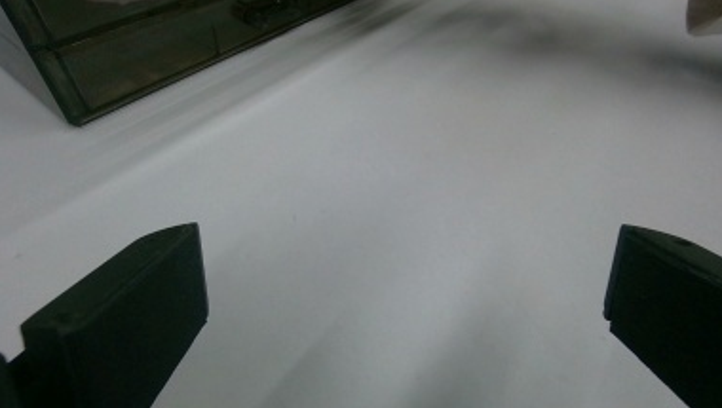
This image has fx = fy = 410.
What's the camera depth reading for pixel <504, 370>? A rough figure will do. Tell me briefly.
0.13 meters from the camera.
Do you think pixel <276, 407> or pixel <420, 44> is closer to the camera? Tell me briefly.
It looks like pixel <276, 407> is nearer.
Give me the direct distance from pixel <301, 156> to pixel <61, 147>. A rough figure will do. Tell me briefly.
Just about 0.10 meters.
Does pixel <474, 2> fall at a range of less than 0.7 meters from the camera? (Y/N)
Y.
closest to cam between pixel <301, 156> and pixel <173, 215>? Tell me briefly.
The closer one is pixel <173, 215>.
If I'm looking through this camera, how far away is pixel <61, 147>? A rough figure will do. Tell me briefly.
The depth is 0.18 meters.
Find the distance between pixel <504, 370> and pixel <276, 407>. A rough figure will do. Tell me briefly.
Roughly 0.07 meters.
